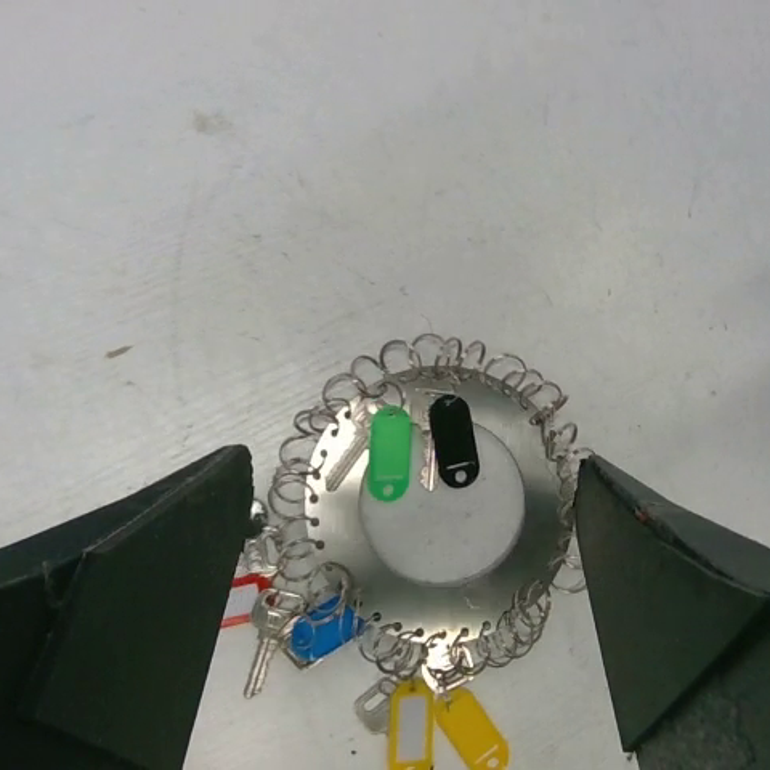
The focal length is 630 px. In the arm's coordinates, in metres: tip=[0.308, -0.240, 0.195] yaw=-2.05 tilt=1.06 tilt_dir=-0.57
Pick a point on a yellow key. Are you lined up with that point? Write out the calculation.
Yellow key: at (411, 705)
Where the gripper would land if lowered straight down: (370, 483)
Gap right in the picture ≈ 0.023 m
Gap up in the picture ≈ -0.109 m
Picture right, in the arm's axes = (cos(yaw), sin(yaw)) = (cos(-2.05), sin(-2.05)) = (-0.461, -0.887)
Picture up, in the arm's axes = (-sin(yaw), cos(yaw)) = (0.887, -0.461)
Move = gap right * picture right + gap up * picture up = 0.023 * (-0.461, -0.887) + (-0.109) * (0.887, -0.461) = (-0.107, 0.030) m
Goal = tip + move = (0.308, -0.240) + (-0.107, 0.030) = (0.201, -0.210) m
Distance to move = sqrt((-0.107)^2 + 0.030^2) = 0.111 m
Lined up (within 0.02 m)? 0.111 >= 0.02, so no
